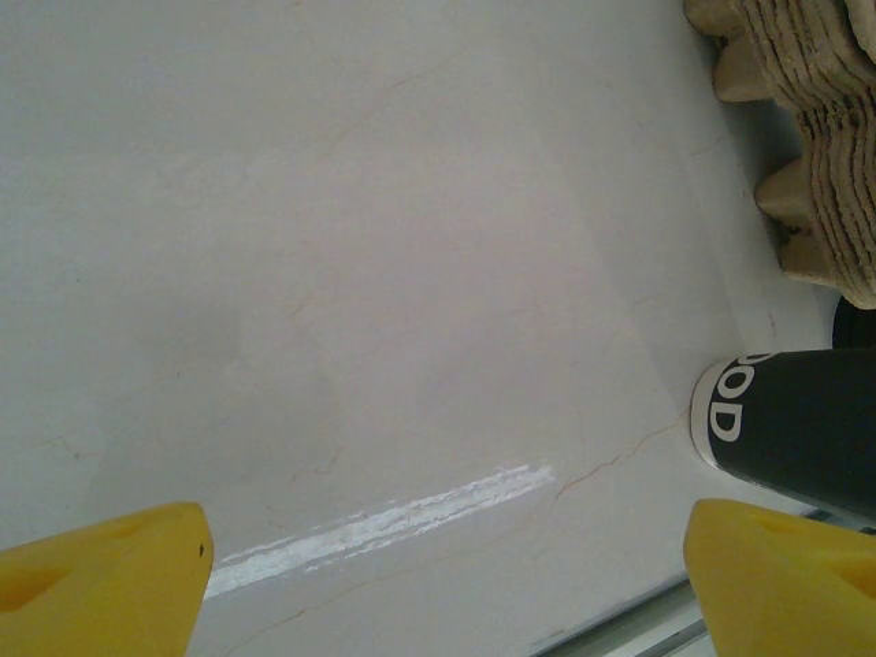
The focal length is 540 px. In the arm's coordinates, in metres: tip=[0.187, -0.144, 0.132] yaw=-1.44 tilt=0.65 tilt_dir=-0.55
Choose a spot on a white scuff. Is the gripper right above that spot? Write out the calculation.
White scuff: pixel (357, 537)
Spot straight below the gripper: (310, 435)
Error right in the image ~ 0.019 m
Error up in the image ~ -0.041 m
Image right, in the arm's axes = (cos(yaw), sin(yaw)) = (cos(-1.44), sin(-1.44)) = (0.130, -0.991)
Image up, in the arm's axes = (-sin(yaw), cos(yaw)) = (0.991, 0.130)
Move = error right * image right + error up * image up = 0.019 * (0.130, -0.991) + (-0.041) * (0.991, 0.130) = (-0.038, -0.024) m
Goal = tip + move = (0.187, -0.144) + (-0.038, -0.024) = (0.149, -0.168) m
Length of the move = sqrt((-0.038)**2 + (-0.024)**2) = 0.045 m
Lined up (within 0.02 m)? 0.045 >= 0.02, so no
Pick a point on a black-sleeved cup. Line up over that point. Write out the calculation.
Black-sleeved cup: pixel (780, 420)
Spot straight below the gripper: (310, 435)
Error right in the image ~ 0.194 m
Error up in the image ~ -0.001 m
Image right, in the arm's axes = (cos(yaw), sin(yaw)) = (cos(-1.44), sin(-1.44)) = (0.130, -0.991)
Image up, in the arm's axes = (-sin(yaw), cos(yaw)) = (0.991, 0.130)
Move = error right * image right + error up * image up = 0.194 * (0.130, -0.991) + (-0.001) * (0.991, 0.130) = (0.024, -0.192) m
Goal = tip + move = (0.187, -0.144) + (0.024, -0.192) = (0.211, -0.336) m
Length of the move = sqrt(0.024**2 + (-0.192)**2) = 0.193 m
Lined up to begin with (within 0.02 m)? 0.193 >= 0.02, so no
